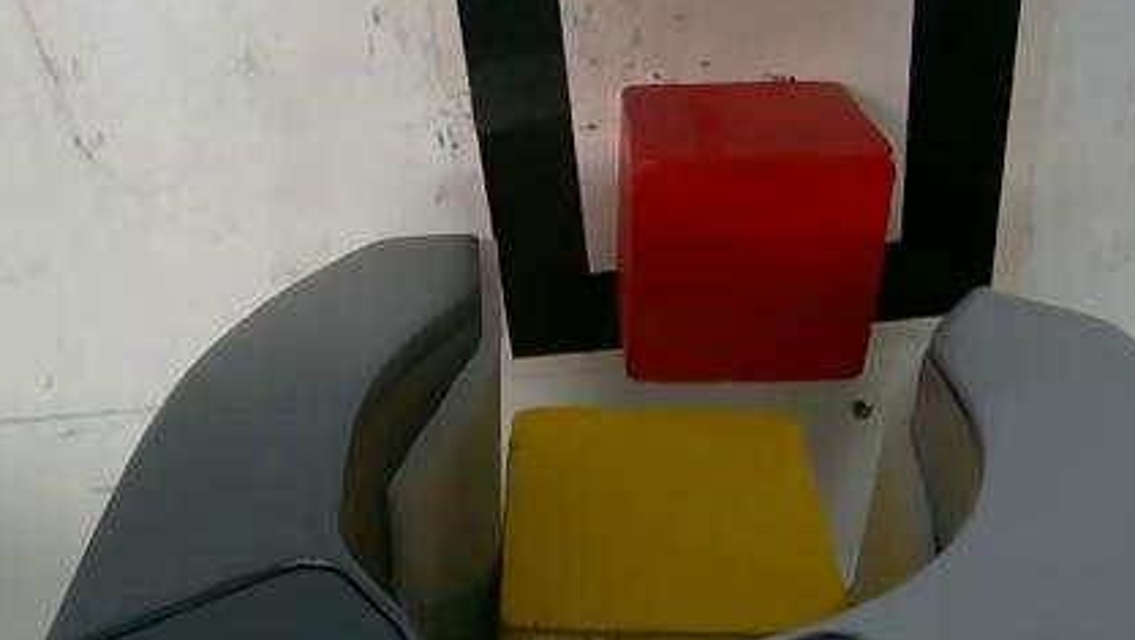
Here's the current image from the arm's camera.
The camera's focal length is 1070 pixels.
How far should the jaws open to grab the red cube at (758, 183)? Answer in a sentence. The red cube at (758, 183) is roughly 0.040 metres across.
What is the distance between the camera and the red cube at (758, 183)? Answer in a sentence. The distance between the lens and the red cube at (758, 183) is 0.158 metres.
